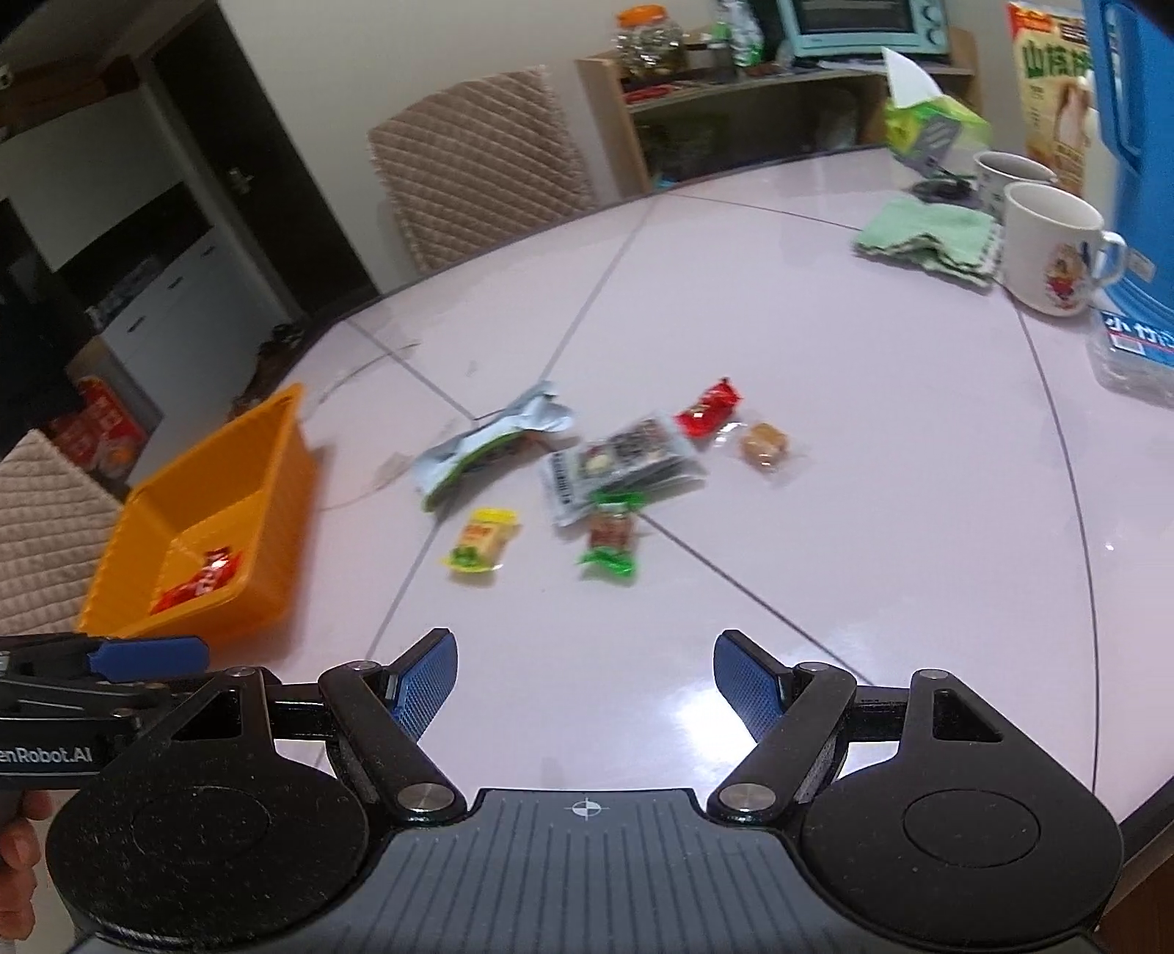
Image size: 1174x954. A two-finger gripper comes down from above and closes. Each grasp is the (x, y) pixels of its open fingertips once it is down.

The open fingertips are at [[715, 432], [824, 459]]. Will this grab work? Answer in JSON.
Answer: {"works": false, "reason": "blocked"}

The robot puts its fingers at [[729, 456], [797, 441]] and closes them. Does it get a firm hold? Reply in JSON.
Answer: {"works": true}

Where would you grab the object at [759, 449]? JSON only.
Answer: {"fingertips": [[740, 472], [788, 431]]}

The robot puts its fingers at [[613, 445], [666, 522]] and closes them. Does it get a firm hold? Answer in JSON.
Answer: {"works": true}

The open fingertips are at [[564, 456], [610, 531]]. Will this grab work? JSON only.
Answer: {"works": false, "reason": "finger_hits_object"}

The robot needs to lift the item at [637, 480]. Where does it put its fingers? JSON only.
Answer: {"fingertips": [[539, 498], [656, 514]]}

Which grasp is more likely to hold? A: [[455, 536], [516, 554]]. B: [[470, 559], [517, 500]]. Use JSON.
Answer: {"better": "A", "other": "finger_hits_object"}

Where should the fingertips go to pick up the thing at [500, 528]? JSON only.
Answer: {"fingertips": [[439, 539], [539, 547]]}

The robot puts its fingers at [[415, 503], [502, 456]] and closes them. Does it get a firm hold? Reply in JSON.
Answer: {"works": false, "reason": "finger_hits_object"}

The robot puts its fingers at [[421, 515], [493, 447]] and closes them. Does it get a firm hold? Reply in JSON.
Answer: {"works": false, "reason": "finger_hits_object"}

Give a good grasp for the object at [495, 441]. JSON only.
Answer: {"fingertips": [[529, 468], [561, 392]]}

